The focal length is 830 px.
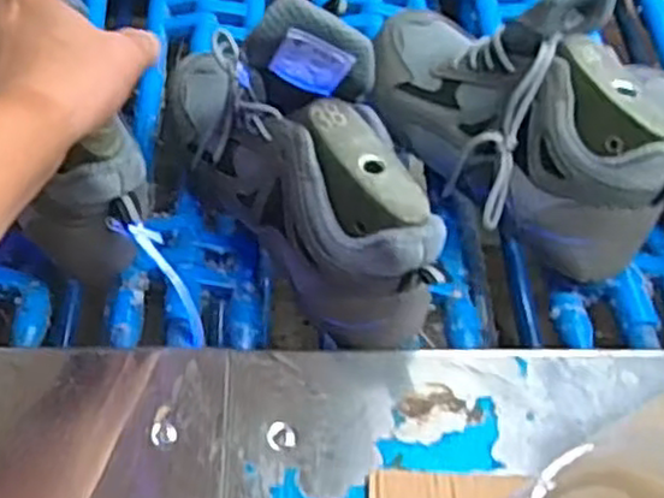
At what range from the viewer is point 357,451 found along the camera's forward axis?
17.18 inches

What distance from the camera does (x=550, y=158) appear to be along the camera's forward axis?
51.9cm

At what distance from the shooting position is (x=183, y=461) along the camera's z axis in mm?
426

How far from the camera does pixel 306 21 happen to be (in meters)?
0.461

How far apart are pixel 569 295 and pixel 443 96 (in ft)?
0.521

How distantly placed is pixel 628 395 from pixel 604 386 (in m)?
0.013

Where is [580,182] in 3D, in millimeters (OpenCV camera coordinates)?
(143, -38, 506)

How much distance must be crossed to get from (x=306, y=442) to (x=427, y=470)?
64 mm

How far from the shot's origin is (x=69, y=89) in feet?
1.287

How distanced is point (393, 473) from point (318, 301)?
109 millimetres

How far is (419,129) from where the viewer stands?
60.0 centimetres

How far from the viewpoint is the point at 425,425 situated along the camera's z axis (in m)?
0.450

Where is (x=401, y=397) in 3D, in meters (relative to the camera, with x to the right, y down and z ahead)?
(0.037, 0.082, 0.459)

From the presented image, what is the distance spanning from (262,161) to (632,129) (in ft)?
0.698

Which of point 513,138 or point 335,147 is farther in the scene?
point 513,138

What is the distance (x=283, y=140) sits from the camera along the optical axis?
475mm

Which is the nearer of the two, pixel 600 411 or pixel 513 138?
pixel 600 411

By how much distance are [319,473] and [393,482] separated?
0.126 ft

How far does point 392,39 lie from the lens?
63.2cm

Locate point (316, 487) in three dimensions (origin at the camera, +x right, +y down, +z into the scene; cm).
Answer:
(-0.9, 12.3, 42.1)
